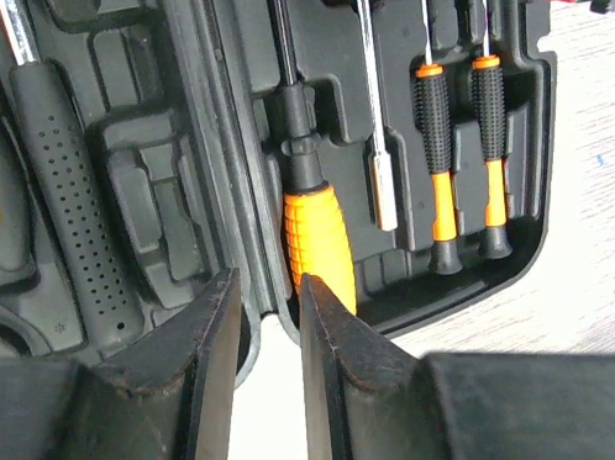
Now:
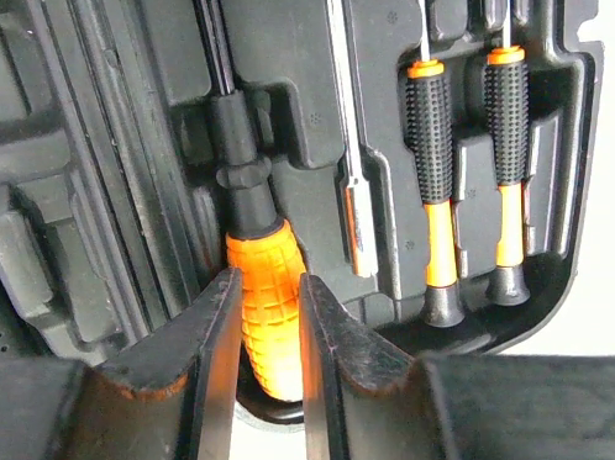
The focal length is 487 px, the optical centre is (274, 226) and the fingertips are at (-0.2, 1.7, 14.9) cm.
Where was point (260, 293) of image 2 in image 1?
[310, 238]
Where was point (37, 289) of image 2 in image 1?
[151, 229]
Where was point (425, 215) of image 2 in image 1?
[431, 182]
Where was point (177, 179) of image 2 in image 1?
[255, 146]
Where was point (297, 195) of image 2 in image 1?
[335, 165]
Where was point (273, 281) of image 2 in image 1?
[319, 229]
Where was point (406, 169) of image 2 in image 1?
[417, 146]
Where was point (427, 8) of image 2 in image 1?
[430, 26]
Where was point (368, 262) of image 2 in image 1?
[389, 218]
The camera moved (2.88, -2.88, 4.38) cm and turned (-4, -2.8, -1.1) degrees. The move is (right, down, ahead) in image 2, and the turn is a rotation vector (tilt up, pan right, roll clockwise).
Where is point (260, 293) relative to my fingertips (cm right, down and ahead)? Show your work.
Same point in image 1: (310, 238)
Lens distortion: small
With the camera's turn undone = (310, 238) rotated by (4, 2.8, 1.1) degrees = (334, 205)
Parallax in y = 205 − 293 = -88 px
Pixels from centre = 205 − 226 = -21 px
Depth = (focal length × move down − pixels from centre × move ahead) / parallax = (487 × (-2.88) − (-21) × 4.38) / (-88) = (-1402.56 − (-91.98)) / (-88) = -1310.58 / (-88) = 14.9 cm
Right of the camera = (x − centre x) × depth / focal length = (260 − 274) × 14.9 / 487 = -0.4 cm
Down from the camera = (y − centre y) × depth / focal length = (293 − 226) × 14.9 / 487 = 2.0 cm
From the fingertips = (right, down, depth) − fingertips = (-0.4, 2.0, 14.9) − (-0.2, 1.7, 14.9) = (-0.2, 0.3, 0.0) cm
Between the fingers? yes
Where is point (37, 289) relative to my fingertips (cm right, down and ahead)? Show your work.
Same point in image 1: (151, 229)
Lens distortion: small
With the camera's turn undone = (151, 229) rotated by (4, 2.8, 1.1) degrees = (176, 193)
Parallax in x = 176 − 37 = 139 px
Pixels from centre = 176 − 274 = -98 px
Depth = (focal length × move right − pixels from centre × move ahead) / parallax = (487 × 2.88 − (-98) × 4.38) / 139 = (1402.56 − (-429.24)) / 139 = 1831.8 / 139 = 13.2 cm
Right of the camera = (x − centre x) × depth / focal length = (37 − 274) × 13.2 / 487 = -6.4 cm
Down from the camera = (y − centre y) × depth / focal length = (289 − 226) × 13.2 / 487 = 1.7 cm
From the fingertips = (right, down, depth) − fingertips = (-6.4, 1.7, 13.2) − (-0.2, 1.7, 14.9) = (-6.2, 0.0, -1.7) cm
Between the fingers? no
